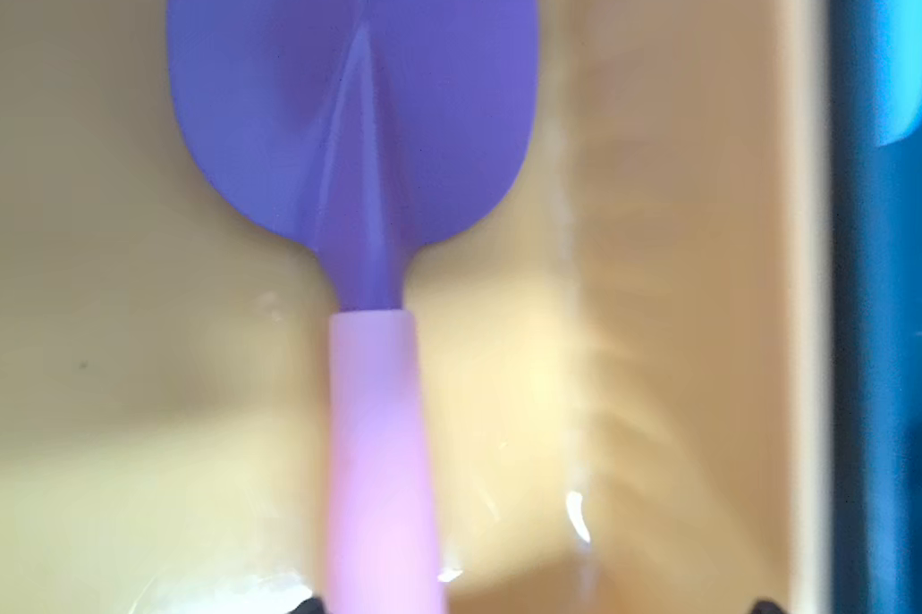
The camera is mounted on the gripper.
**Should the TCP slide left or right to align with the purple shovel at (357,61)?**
Left

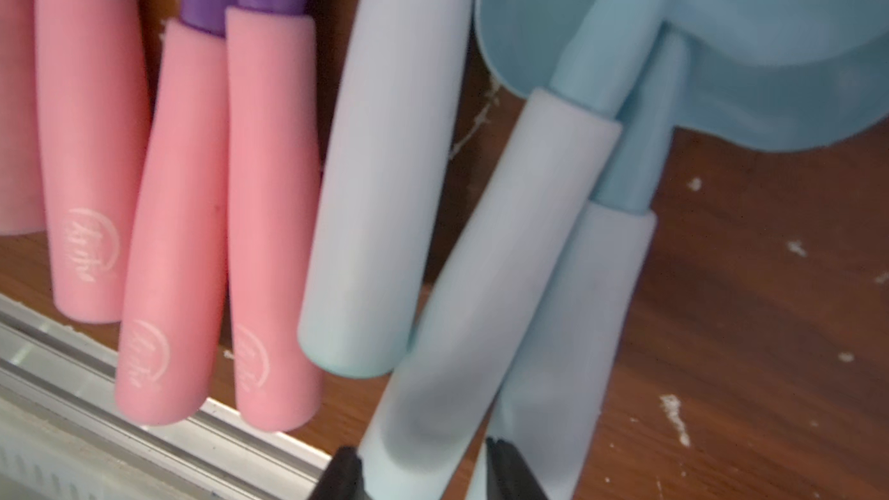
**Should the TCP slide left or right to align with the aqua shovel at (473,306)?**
Right

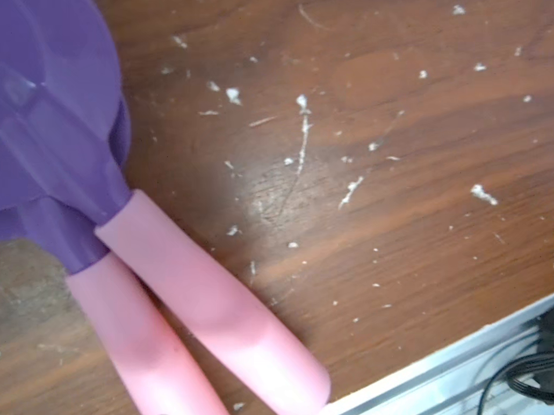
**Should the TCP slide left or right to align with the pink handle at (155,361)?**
Left

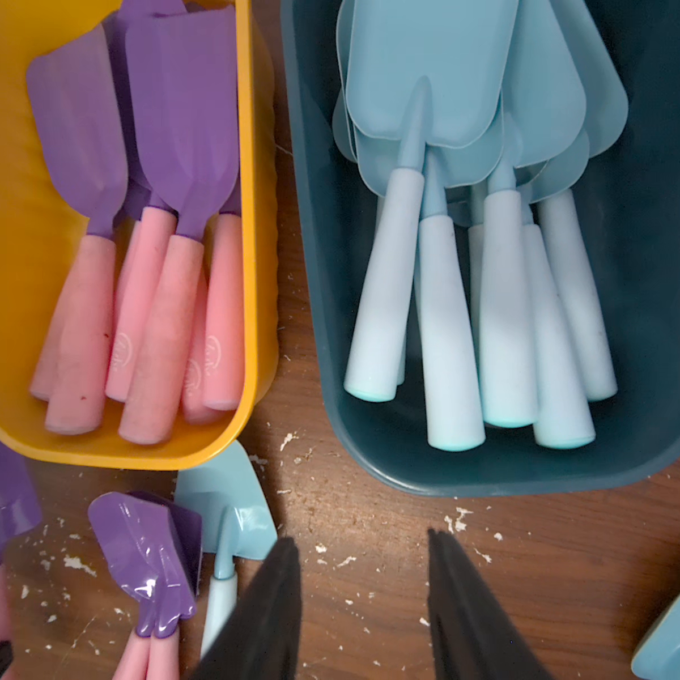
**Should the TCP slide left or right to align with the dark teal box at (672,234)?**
Right

